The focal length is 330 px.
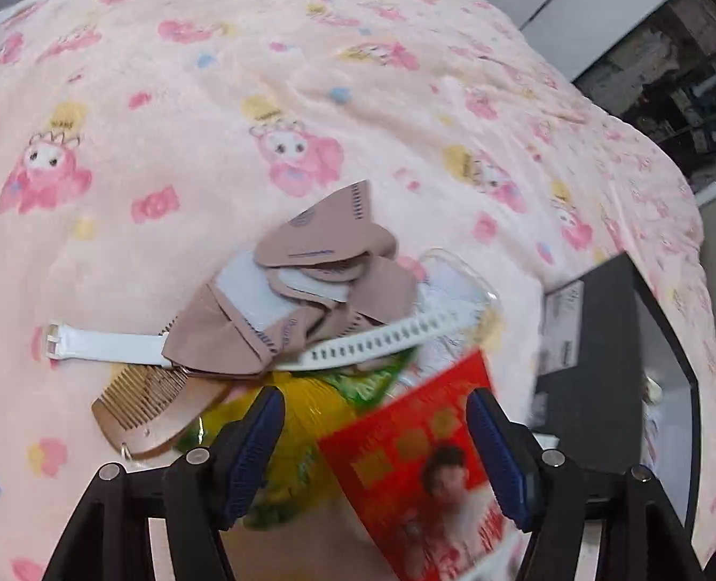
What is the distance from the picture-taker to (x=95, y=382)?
11.7cm

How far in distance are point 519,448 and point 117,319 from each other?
7.03 inches

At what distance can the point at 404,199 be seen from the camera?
0.246m

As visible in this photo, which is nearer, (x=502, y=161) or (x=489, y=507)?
(x=489, y=507)

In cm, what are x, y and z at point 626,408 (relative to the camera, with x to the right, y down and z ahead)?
(16.7, 7.2, 14.4)

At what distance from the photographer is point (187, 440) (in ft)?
0.408

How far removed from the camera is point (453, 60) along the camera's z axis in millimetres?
359

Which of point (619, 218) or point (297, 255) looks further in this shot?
point (619, 218)

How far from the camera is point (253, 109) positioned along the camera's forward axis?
21.4 cm

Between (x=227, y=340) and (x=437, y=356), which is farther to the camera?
(x=437, y=356)

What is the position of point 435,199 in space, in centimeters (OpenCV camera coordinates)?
(6.4, -7.6, 25.9)

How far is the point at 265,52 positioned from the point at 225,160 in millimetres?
159

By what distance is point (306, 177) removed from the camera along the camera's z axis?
21.9cm

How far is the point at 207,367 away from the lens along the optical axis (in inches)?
5.11

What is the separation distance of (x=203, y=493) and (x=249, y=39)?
0.361 m

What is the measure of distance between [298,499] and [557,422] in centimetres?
18.4

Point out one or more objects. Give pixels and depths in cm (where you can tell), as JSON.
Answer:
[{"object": "white strap", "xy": [107, 342], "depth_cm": 12.6}, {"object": "pink blanket", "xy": [277, 77], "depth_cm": 23.9}, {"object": "red card", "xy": [417, 472], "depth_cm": 12.3}, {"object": "wooden comb", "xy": [155, 413], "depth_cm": 12.2}, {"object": "clear case", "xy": [460, 285]}]

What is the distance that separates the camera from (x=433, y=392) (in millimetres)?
130
